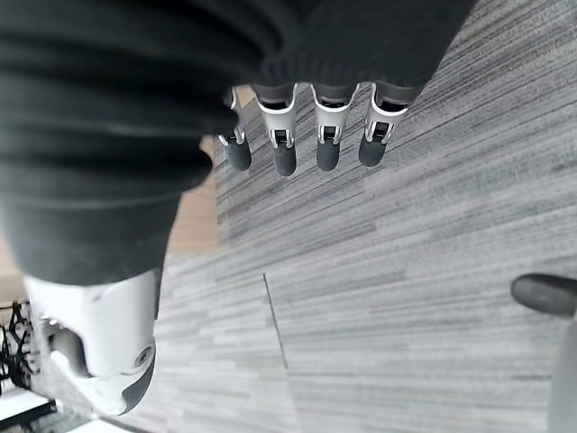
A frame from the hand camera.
distance camera to the surface at (572, 198) (cm):
44.3
dist the surface at (282, 380) to the surface at (191, 319) (cm):
48.1
estimated depth of the surface at (373, 248) (cm):
66.0
which farther the surface at (487, 264) or the surface at (308, 281):
surface at (308, 281)
